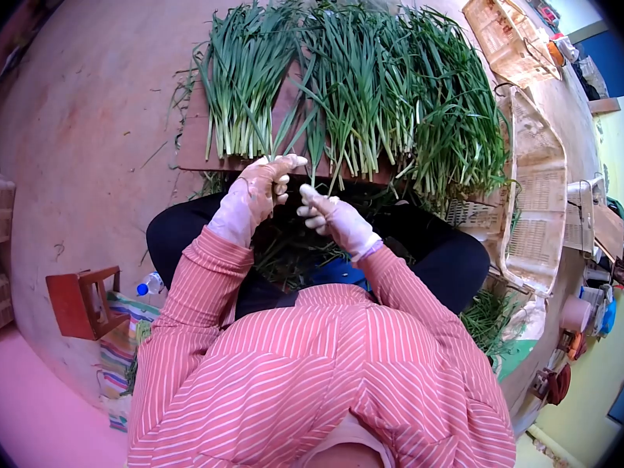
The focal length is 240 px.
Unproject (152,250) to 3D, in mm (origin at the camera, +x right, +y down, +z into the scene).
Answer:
(-252, 25, 317)

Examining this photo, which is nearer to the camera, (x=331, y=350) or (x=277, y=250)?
(x=331, y=350)

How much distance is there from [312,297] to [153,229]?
281 millimetres

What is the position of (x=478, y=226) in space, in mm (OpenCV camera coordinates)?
(530, -24, 629)

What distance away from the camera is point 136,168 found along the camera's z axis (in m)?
0.715

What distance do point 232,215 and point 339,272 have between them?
40.0 cm

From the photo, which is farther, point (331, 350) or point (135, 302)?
point (135, 302)

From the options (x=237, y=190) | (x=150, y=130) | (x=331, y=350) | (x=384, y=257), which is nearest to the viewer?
(x=331, y=350)

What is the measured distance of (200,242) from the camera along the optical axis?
290 mm

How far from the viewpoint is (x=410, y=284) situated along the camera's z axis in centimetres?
33.9

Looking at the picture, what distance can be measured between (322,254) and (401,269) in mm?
333

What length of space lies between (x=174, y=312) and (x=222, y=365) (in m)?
0.131

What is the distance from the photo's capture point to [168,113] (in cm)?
71.6

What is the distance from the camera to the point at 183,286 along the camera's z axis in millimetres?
278

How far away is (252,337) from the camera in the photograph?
0.209m

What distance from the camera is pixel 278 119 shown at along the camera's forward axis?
0.418 meters

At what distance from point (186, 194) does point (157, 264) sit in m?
0.524

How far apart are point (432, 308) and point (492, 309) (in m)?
0.953

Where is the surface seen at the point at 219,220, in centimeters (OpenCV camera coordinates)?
(-12.0, -1.8, 29.4)

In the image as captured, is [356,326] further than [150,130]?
No

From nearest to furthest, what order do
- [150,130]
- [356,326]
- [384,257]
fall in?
1. [356,326]
2. [384,257]
3. [150,130]

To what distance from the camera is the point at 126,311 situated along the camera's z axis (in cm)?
73.8

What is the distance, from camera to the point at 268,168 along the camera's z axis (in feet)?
1.054
